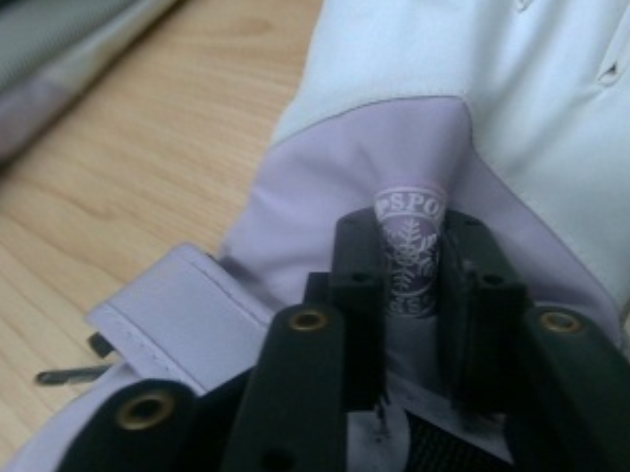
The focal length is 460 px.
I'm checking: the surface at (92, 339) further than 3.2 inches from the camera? Yes.
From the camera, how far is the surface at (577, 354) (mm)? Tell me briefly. The distance from the camera to the surface at (577, 354) is 59 millimetres.
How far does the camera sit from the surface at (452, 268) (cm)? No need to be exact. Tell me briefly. From where the picture was taken, the surface at (452, 268) is about 8 centimetres away.
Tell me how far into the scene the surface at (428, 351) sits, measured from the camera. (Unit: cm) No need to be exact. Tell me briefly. Looking through the camera, the surface at (428, 351) is about 9 centimetres away.
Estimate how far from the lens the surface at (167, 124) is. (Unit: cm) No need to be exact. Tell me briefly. The estimated depth of the surface at (167, 124) from the camera is 18 centimetres.
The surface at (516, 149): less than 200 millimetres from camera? Yes.
